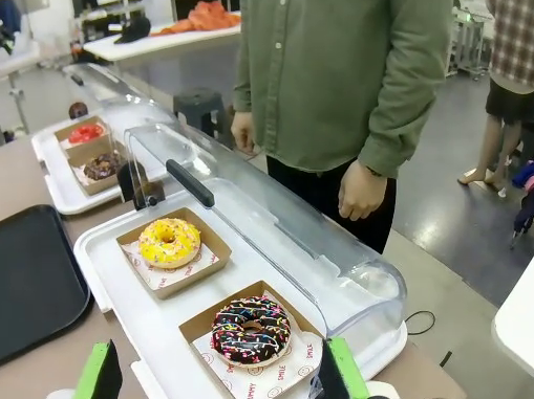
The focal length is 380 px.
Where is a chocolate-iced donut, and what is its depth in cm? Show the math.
Pixel: (251, 328)
Edge pixels: (212, 331), (290, 331)
Size in pixels = 290 - 212 = 78 px
True size ~ 9.1 cm
Distance = focal length * true size / size in pixels = 380 * 9.1 / 78 = 44.3 cm
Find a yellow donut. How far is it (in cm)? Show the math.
Pixel: (170, 242)
Edge pixels: (139, 244), (199, 244)
Size in pixels = 199 - 139 = 60 px
True size ~ 9.2 cm
Distance = focal length * true size / size in pixels = 380 * 9.2 / 60 = 58.3 cm
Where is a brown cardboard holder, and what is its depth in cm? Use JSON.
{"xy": [214, 242], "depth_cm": 57.5}
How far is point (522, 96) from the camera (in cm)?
144.1
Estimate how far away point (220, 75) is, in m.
3.274
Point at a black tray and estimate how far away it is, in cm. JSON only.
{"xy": [16, 286], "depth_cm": 54.9}
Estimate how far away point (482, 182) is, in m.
2.019
